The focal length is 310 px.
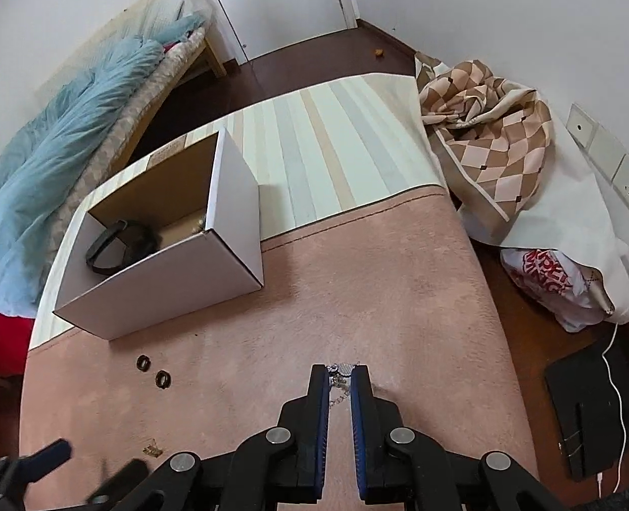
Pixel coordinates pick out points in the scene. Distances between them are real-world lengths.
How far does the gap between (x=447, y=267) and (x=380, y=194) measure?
3.25 inches

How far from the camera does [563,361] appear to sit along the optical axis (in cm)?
44.4

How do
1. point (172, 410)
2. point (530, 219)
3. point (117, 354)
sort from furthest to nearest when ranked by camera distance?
1. point (530, 219)
2. point (117, 354)
3. point (172, 410)

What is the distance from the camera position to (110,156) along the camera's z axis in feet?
2.188

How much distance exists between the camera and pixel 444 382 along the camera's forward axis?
0.149 meters

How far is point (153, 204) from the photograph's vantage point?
10.97 inches

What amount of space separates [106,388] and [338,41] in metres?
2.252

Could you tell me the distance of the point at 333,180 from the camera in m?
0.262

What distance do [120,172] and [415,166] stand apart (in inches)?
18.87

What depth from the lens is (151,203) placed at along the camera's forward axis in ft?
0.910

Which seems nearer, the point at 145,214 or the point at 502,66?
the point at 145,214

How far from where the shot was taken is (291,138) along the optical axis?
0.322 meters

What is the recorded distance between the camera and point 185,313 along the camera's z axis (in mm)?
231

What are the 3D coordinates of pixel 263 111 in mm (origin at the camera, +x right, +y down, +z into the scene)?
(-71, -196, 387)

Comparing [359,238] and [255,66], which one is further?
[255,66]

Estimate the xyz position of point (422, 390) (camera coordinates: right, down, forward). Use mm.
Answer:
(59, 72, 151)

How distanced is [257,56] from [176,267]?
2433 millimetres

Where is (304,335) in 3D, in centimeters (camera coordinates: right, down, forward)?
(-0.6, 5.0, 19.1)

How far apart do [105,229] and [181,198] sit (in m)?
0.099

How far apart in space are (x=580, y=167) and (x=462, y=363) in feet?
2.040

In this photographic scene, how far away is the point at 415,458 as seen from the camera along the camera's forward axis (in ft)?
0.188

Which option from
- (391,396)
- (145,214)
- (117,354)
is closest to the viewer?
(391,396)

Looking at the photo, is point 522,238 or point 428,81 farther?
point 428,81
